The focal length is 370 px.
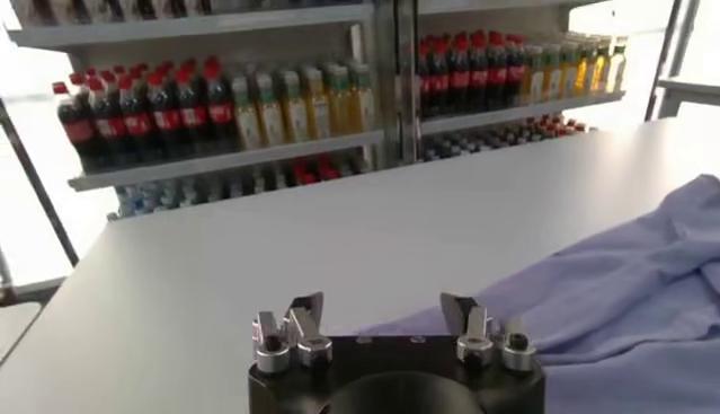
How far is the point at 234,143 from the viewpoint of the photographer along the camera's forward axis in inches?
42.70

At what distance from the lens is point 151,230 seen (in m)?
0.531

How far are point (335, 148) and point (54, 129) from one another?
3.684 ft

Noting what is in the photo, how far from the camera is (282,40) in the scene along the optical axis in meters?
1.326

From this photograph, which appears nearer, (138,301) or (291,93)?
(138,301)

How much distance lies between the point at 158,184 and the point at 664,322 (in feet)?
4.311

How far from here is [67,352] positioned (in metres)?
0.335

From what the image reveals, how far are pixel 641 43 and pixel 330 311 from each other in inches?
72.60

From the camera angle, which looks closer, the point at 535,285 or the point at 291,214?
the point at 535,285

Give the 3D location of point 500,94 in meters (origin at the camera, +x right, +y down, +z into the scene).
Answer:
(0.479, -0.382, 1.265)

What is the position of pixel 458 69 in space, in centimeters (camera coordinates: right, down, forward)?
(31.4, -43.9, 119.4)

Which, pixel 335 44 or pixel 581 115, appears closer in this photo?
pixel 335 44

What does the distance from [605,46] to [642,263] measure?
4.250 feet

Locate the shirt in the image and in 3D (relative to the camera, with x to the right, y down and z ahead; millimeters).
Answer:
[631, 292], at (241, 76, 325)

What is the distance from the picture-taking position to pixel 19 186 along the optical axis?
1.488m

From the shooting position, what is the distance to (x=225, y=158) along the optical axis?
106.0 cm

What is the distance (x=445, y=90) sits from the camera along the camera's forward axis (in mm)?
1203

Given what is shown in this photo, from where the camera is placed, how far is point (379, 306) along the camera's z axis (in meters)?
0.362
